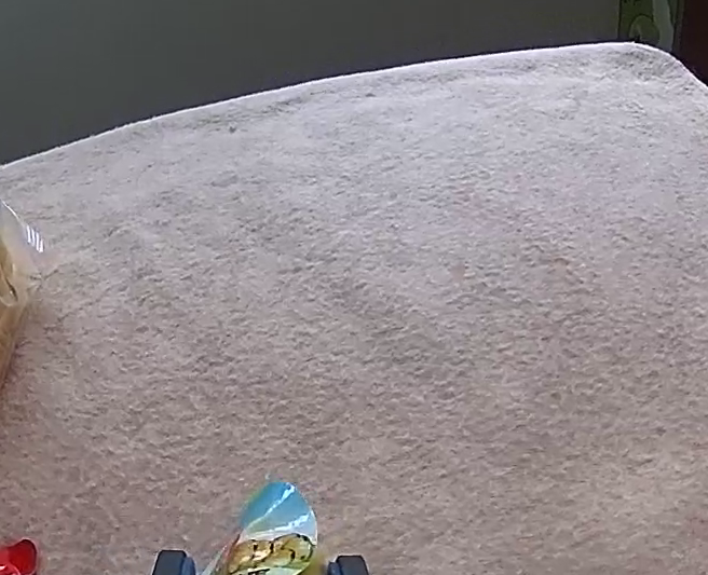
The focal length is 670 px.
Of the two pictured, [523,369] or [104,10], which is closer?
[523,369]

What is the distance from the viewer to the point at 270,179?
0.791 ft

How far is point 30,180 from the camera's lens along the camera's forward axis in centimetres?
26.9

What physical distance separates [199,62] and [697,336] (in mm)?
636

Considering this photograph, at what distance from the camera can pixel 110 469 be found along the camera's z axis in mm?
155

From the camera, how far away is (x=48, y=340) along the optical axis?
193 mm

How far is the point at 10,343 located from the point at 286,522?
0.414ft

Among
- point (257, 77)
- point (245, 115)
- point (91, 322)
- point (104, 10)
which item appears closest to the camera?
point (91, 322)

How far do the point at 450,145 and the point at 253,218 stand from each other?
81mm

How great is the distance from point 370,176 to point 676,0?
599 mm

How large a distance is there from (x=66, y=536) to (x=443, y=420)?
0.097 metres

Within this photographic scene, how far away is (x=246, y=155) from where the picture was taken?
0.256 metres

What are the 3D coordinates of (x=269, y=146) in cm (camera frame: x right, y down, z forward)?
(-3.2, -5.7, 26.0)

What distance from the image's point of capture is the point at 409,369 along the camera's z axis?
171 mm

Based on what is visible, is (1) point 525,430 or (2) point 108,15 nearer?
(1) point 525,430

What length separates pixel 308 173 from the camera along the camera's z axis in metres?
0.242

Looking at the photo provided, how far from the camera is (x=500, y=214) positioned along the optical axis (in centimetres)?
21.5

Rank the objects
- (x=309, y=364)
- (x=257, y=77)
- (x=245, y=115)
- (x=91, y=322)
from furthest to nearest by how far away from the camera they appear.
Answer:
(x=257, y=77), (x=245, y=115), (x=91, y=322), (x=309, y=364)

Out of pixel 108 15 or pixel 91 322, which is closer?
pixel 91 322

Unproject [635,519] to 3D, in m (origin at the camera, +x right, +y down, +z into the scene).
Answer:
(0.064, 0.048, 0.132)

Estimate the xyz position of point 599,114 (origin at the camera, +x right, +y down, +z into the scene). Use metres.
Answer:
(0.103, -0.074, 0.259)

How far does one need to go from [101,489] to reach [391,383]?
0.078 metres

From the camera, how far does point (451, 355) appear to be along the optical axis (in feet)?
0.567
